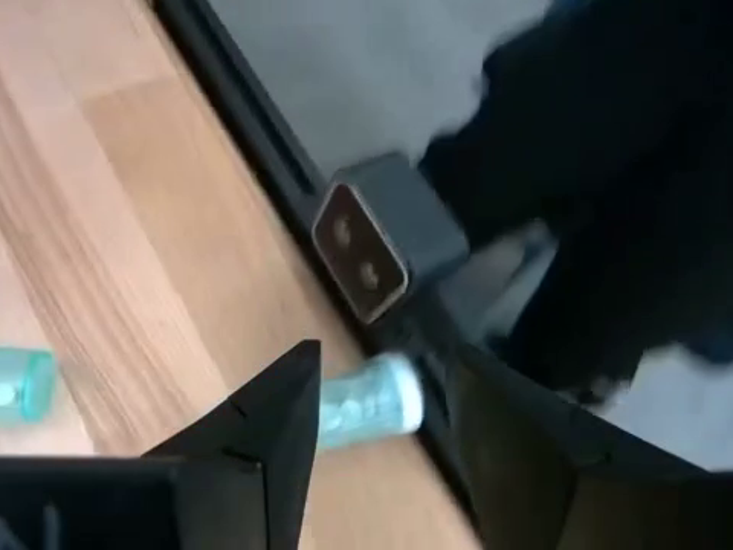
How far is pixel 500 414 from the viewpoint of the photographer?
0.078 metres

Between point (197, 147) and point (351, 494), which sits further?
point (197, 147)

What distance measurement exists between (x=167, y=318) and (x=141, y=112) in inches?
3.83

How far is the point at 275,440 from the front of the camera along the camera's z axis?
0.207 ft

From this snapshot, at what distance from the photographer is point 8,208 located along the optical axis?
181mm

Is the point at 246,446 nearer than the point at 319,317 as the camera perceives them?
Yes

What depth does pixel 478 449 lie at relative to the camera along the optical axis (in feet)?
0.283

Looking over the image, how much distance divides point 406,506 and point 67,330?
13.6 cm

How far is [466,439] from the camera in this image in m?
0.091

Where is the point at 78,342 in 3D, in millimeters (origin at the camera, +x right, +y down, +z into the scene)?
(-102, 24, 168)

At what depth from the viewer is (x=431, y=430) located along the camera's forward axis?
186 mm

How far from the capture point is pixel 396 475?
0.587 feet

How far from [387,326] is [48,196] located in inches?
5.60

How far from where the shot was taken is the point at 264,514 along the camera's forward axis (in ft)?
0.191

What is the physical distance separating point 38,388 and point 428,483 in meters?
0.135

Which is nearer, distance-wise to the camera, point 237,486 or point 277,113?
point 237,486

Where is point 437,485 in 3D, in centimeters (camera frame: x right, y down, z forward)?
(2.6, 7.7, 18.2)
